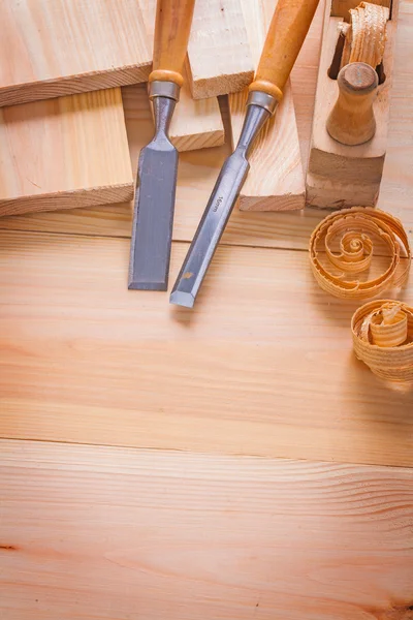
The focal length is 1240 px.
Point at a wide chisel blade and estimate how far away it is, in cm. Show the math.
Pixel: (154, 211)
Opposite edges: (146, 289), (164, 97)
Size in pixels = √((164 - 146)² + (289 - 97)²) = 193 px
Real size ≈ 12.6 cm
Depth = focal length · real size / size in pixels = 1240 · 12.6 / 193 = 81.0 cm
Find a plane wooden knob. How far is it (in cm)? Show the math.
Pixel: (354, 104)
Opposite edges: (348, 144), (361, 62)
Size in pixels = √((361 - 348)² + (144 - 62)²) = 83 px
Real size ≈ 5.1 cm
Depth = focal length · real size / size in pixels = 1240 · 5.1 / 83 = 76.2 cm
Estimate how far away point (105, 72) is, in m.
0.824
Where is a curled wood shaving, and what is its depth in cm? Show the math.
Pixel: (358, 252)
Opposite edges: (311, 262), (408, 242)
Size in pixels = √((408 - 311)² + (262 - 242)²) = 99 px
Real size ≈ 6.6 cm
Depth = focal length · real size / size in pixels = 1240 · 6.6 / 99 = 82.7 cm
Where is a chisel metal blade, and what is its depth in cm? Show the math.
Pixel: (217, 212)
Opposite edges: (180, 305), (260, 106)
Size in pixels = √((260 - 180)² + (305 - 106)²) = 214 px
Real size ≈ 13.9 cm
Depth = focal length · real size / size in pixels = 1240 · 13.9 / 214 = 80.5 cm
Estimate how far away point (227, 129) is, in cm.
85.4
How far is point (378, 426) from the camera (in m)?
0.794
